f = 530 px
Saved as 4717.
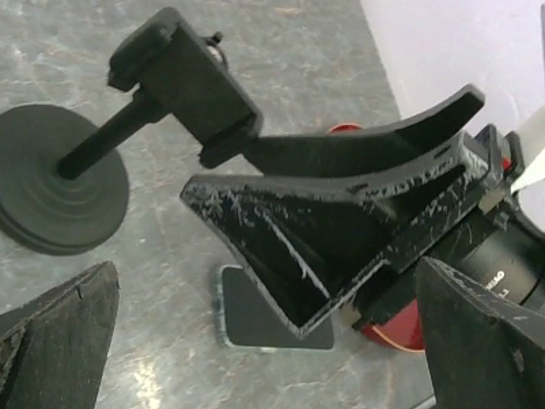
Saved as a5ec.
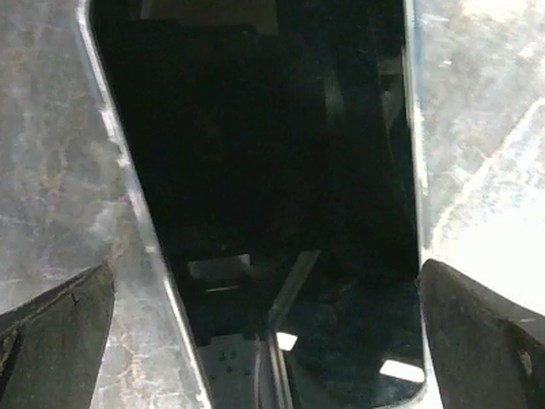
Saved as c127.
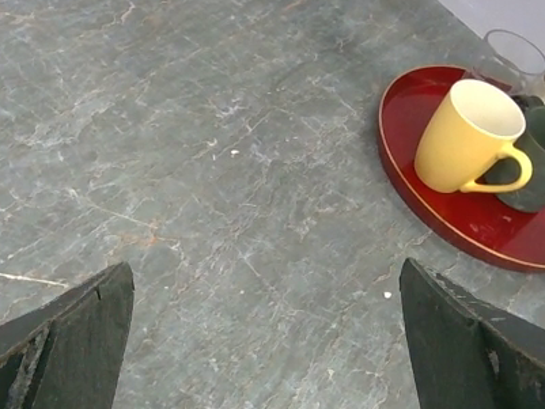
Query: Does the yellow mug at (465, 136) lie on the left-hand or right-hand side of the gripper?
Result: Right
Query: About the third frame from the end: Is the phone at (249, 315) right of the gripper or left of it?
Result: Left
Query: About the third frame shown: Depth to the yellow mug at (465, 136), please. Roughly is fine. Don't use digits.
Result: Fifty-one centimetres
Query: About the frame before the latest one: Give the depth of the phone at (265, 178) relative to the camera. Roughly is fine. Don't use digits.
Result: Thirteen centimetres
